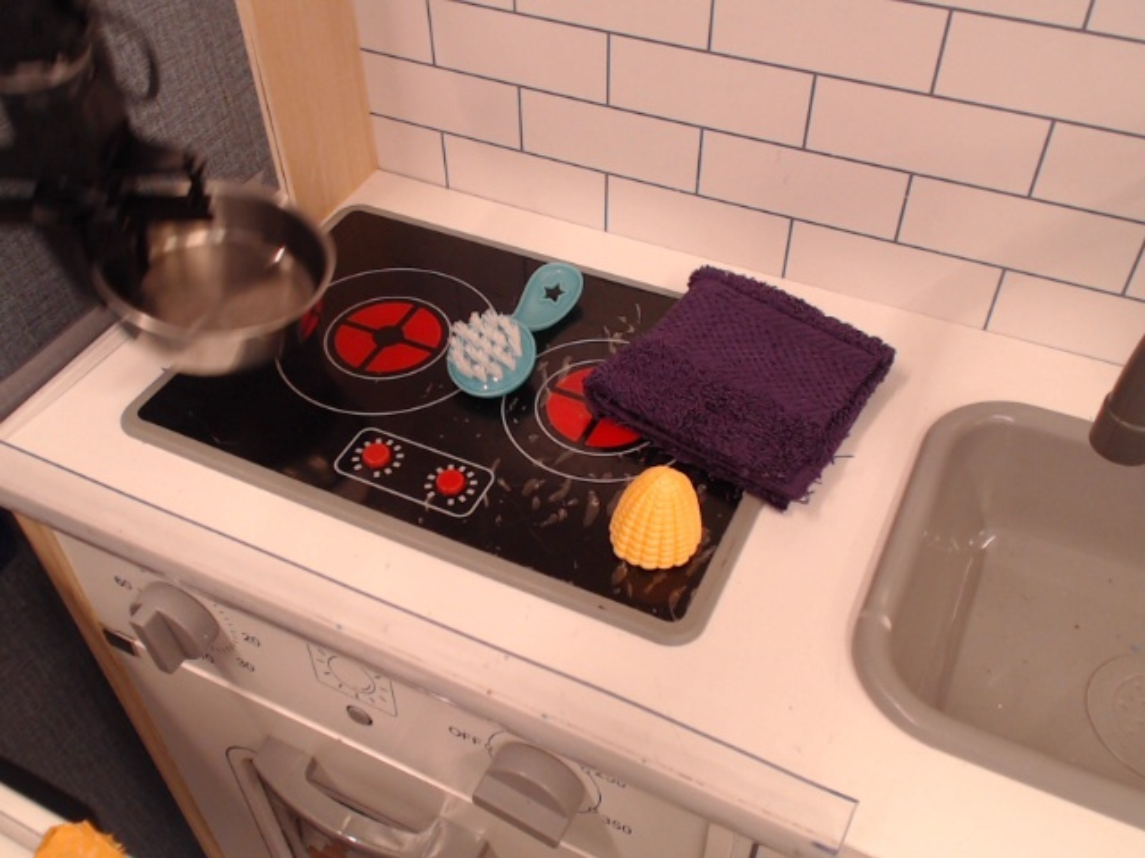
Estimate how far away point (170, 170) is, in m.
0.43
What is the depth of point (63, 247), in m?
0.45
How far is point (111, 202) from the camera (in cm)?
44.1
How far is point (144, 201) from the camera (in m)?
0.45
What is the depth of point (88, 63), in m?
0.41
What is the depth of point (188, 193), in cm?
44.6
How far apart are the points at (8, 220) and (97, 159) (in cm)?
5.7
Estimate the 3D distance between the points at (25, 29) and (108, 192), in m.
0.07
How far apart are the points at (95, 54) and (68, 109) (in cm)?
3.3
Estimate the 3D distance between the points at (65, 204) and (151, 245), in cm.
4.2
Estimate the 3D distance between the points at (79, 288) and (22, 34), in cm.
11.5
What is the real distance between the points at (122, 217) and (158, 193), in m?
0.02
